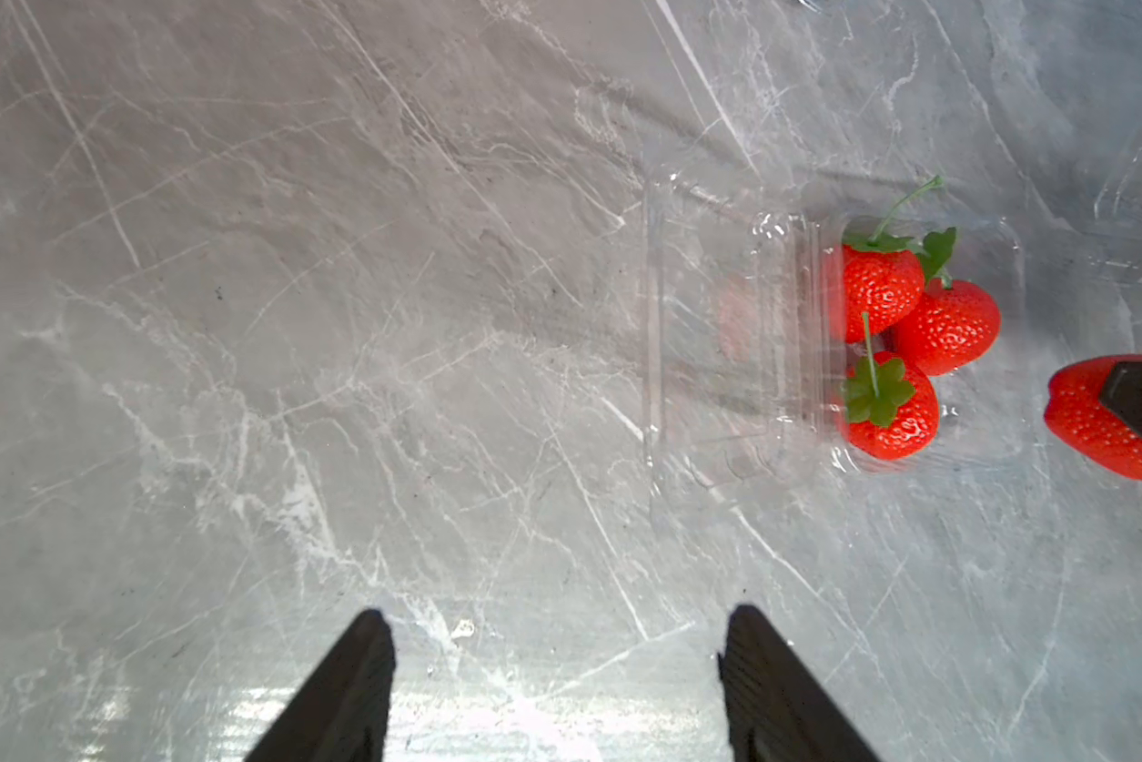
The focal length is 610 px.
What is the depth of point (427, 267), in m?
0.225
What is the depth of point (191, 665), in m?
0.193
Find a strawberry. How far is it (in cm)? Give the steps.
Position in the image: (948, 329)
Opposite edges: (917, 301), (980, 355)
Apparent size = sqrt((980 - 917)^2 + (355 - 301)^2) = 83 px
Real size ≈ 3.6 cm
Distance from the camera = focal length * real size / apparent size = 610 * 3.6 / 83 = 26.5 cm
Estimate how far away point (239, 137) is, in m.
0.211
